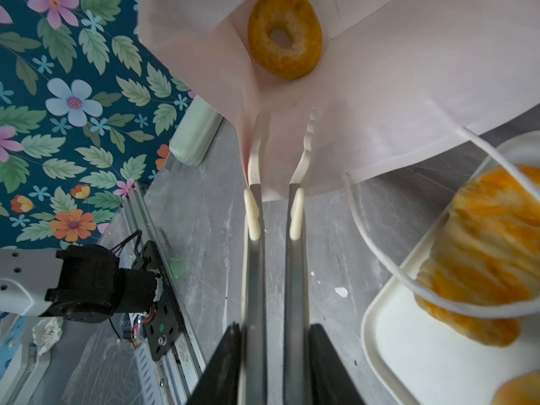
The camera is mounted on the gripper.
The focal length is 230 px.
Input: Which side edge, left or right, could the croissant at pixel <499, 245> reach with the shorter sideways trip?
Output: right
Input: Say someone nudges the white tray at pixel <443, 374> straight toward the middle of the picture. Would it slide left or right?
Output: left
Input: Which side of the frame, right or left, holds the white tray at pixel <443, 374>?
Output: right
